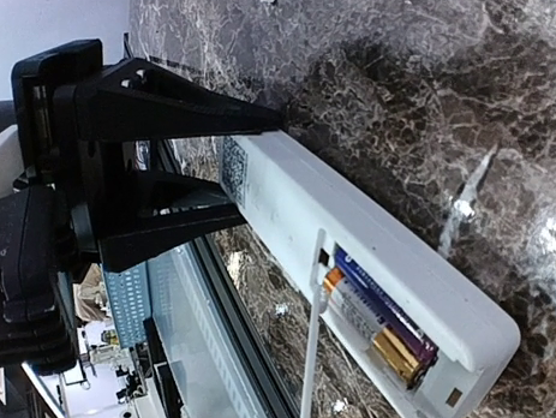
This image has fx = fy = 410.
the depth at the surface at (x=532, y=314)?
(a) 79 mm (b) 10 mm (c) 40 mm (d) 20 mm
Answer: (a)
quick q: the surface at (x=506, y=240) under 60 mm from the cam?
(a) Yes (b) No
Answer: (b)
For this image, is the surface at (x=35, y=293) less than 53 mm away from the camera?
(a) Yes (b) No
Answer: (b)
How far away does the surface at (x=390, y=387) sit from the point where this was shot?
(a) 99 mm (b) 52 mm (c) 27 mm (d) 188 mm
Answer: (a)
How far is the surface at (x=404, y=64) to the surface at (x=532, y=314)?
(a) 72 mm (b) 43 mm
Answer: (a)
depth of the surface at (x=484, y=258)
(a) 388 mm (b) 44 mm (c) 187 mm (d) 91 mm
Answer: (d)
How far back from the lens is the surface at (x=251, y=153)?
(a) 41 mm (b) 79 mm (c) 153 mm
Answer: (c)
